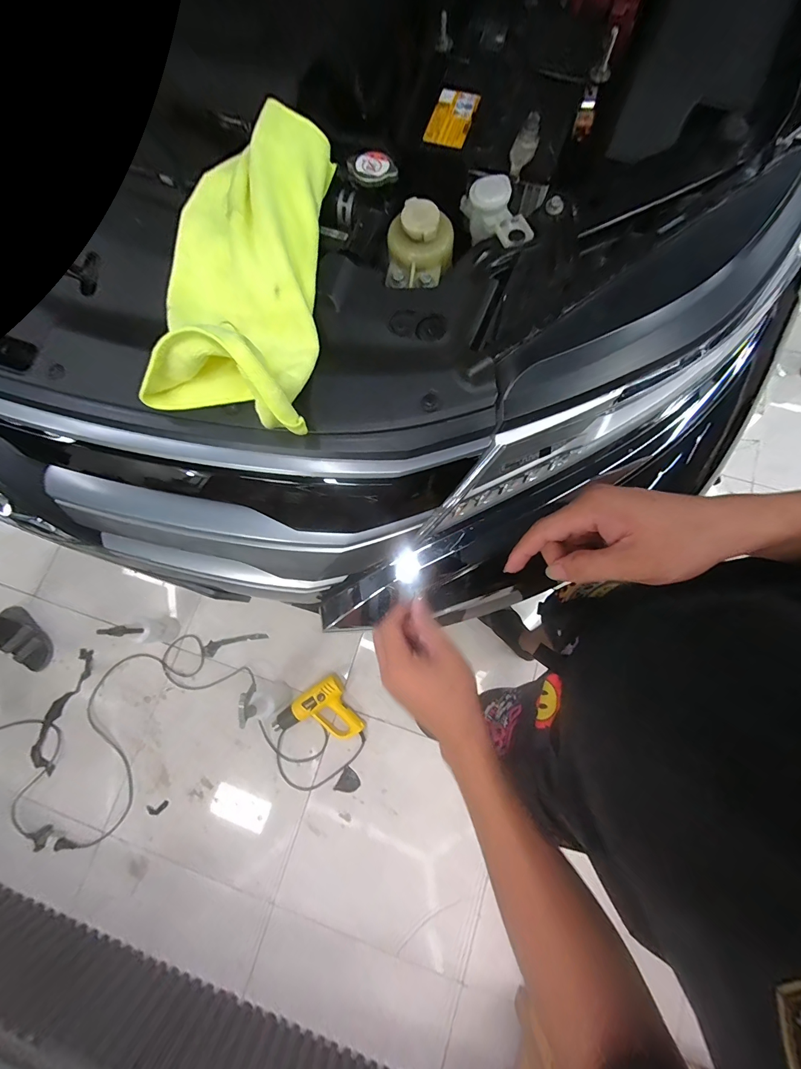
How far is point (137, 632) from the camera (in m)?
1.196
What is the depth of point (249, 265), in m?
0.337
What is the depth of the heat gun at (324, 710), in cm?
126.2
